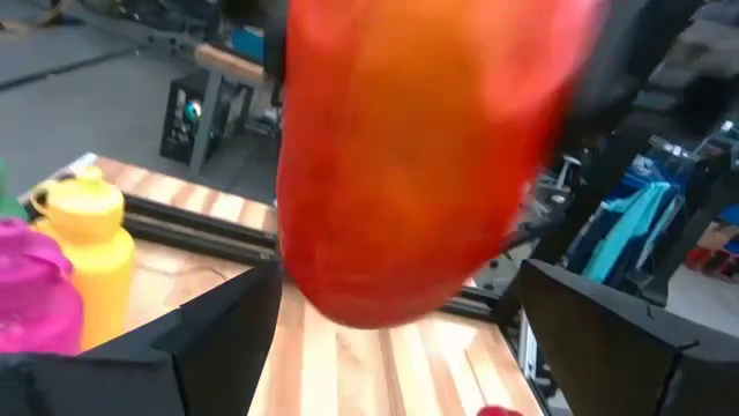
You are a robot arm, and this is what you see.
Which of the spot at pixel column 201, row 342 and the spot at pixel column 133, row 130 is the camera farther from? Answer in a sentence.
Of the two, the spot at pixel column 201, row 342 and the spot at pixel column 133, row 130, the farther is the spot at pixel column 133, row 130.
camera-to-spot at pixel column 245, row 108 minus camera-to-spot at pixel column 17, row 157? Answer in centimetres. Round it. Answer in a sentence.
In this image, the spot at pixel column 245, row 108 is behind the spot at pixel column 17, row 157 by roughly 85 cm.
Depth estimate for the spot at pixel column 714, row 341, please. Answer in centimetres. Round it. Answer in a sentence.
In camera coordinates, the spot at pixel column 714, row 341 has a depth of 6 cm.
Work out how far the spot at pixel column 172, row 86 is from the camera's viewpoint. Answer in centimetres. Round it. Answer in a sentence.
The spot at pixel column 172, row 86 appears at a camera distance of 226 cm.
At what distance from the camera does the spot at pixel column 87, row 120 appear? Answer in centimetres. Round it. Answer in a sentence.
The spot at pixel column 87, row 120 is at a depth of 245 cm.
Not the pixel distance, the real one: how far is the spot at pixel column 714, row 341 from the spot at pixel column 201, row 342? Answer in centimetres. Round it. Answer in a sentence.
Going straight from the spot at pixel column 714, row 341 to the spot at pixel column 201, row 342 covers 9 cm.
